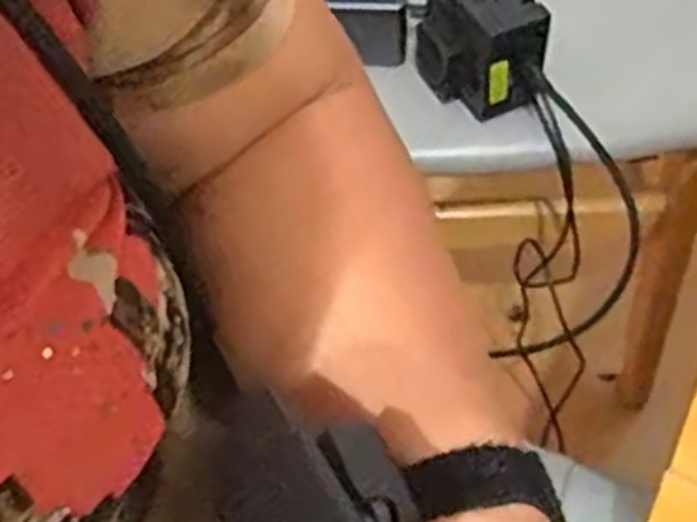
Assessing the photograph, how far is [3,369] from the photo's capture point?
0.211 m

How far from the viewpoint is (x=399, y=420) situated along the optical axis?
0.252 meters

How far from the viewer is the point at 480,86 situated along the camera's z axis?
1.992 ft

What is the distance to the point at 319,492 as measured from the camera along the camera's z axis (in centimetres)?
21.9

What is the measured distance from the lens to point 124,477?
0.248 m

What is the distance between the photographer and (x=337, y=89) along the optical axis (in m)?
0.327
